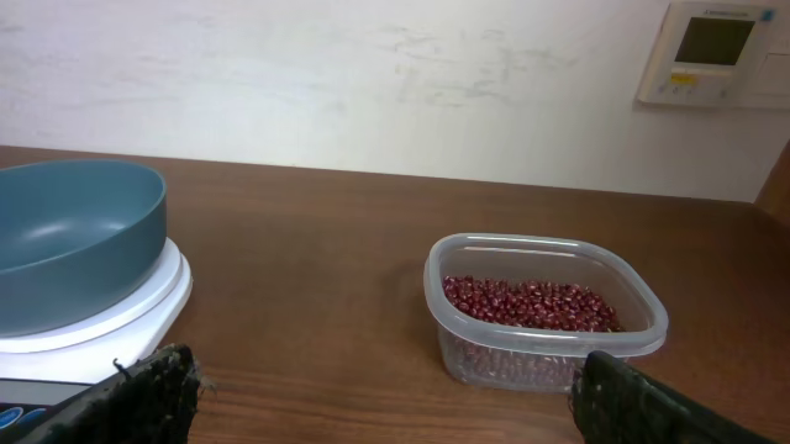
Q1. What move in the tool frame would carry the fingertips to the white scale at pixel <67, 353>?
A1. Left: 21.9 cm / down: 12.1 cm / forward: 13.2 cm

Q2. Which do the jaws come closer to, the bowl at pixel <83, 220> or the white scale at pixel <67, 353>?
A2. The white scale

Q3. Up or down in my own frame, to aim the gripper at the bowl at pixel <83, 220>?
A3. Down

